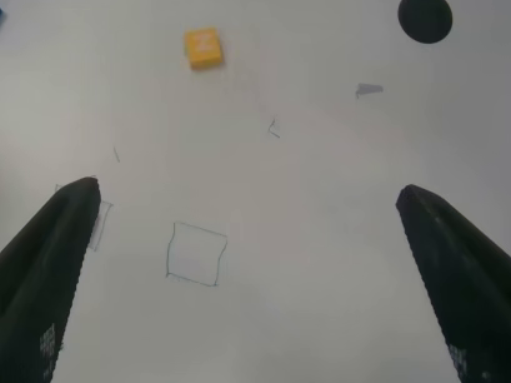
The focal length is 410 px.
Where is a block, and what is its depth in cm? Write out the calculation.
Position in the image: (201, 40)
Edge pixels: (199, 30), (208, 66)
Size in pixels = √((208 − 199)² + (66 − 30)²) = 37 px
Real size ≈ 3.4 cm
Depth = focal length × real size ÷ size in pixels = 410 × 3.4 ÷ 37 = 37.7 cm
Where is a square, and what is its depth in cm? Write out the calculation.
Position in the image: (196, 249)
Edge pixels: (189, 281), (202, 227)
Size in pixels = √((202 − 189)² + (281 − 227)²) = 56 px
Real size ≈ 4.9 cm
Depth = focal length × real size ÷ size in pixels = 410 × 4.9 ÷ 56 = 35.9 cm
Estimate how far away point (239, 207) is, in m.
0.375
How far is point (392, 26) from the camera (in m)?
0.408
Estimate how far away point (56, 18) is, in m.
0.378
